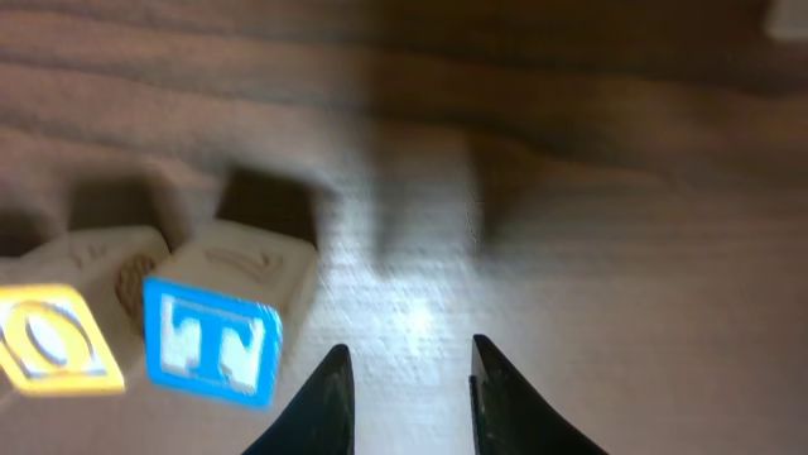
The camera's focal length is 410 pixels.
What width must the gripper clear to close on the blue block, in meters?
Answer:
0.030 m
